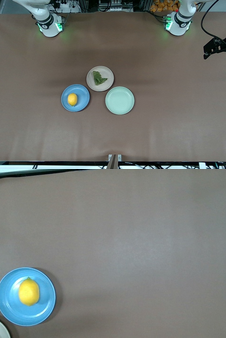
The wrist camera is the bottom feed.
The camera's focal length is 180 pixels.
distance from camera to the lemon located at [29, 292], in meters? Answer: About 0.568m from the camera.
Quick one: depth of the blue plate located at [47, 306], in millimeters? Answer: Approximately 622mm.
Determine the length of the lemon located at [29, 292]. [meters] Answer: Best guess, 0.088m.
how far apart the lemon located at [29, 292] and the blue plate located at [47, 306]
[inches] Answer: 3.3in or so.
